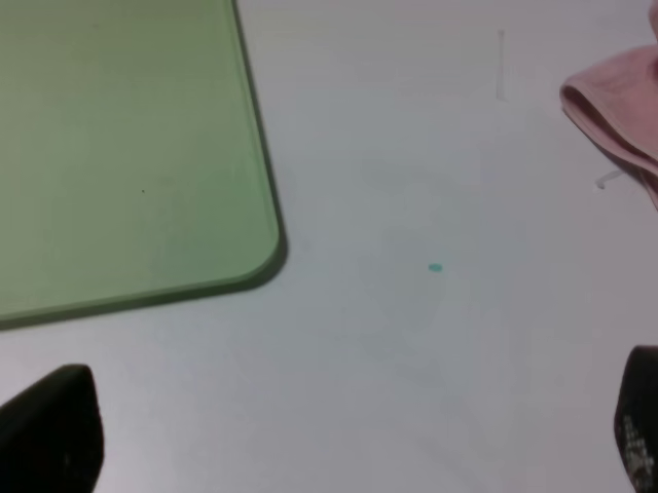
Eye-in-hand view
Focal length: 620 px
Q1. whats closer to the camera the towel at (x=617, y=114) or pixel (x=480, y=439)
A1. pixel (x=480, y=439)

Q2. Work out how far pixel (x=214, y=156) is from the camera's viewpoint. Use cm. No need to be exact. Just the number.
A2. 45

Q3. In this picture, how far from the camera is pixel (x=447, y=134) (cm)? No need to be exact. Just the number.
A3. 48

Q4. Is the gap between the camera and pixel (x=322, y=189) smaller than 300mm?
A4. No.

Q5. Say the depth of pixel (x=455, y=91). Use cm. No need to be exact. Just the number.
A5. 50

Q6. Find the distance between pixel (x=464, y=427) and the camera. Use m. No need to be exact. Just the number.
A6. 0.36

